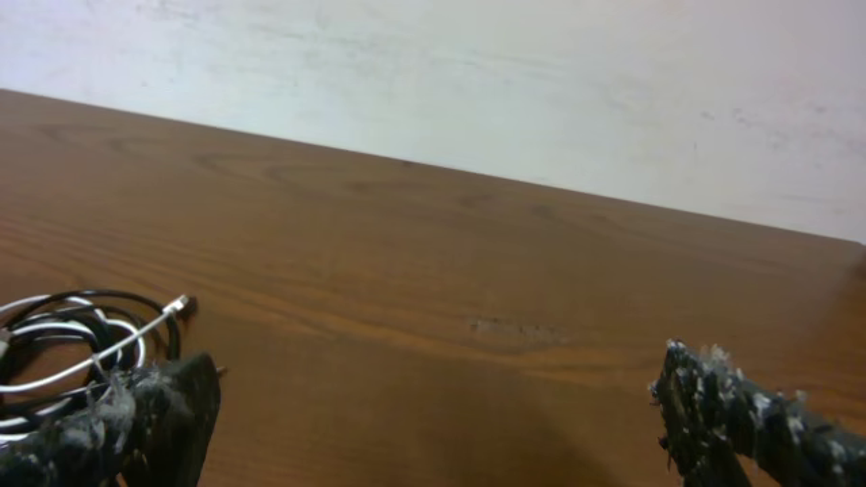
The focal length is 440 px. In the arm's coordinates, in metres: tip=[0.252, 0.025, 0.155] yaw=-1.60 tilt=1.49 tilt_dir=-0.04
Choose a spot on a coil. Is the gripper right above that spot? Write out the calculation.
Coil: at (68, 344)
Spot straight below the gripper: below the image
Offset right in the image ≈ -0.221 m
Offset up in the image ≈ 0.148 m
Image right, in the arm's axes = (cos(yaw), sin(yaw)) = (cos(-1.60), sin(-1.60)) = (-0.029, -1.000)
Image up, in the arm's axes = (-sin(yaw), cos(yaw)) = (1.000, -0.029)
Move = offset right * image right + offset up * image up = -0.221 * (-0.029, -1.000) + 0.148 * (1.000, -0.029) = (0.154, 0.217) m
Goal = tip + move = (0.252, 0.025) + (0.154, 0.217) = (0.406, 0.242) m
Length of the move = sqrt(0.154^2 + 0.217^2) = 0.266 m
Lined up (within 0.02 m)? 0.266 >= 0.02, so no
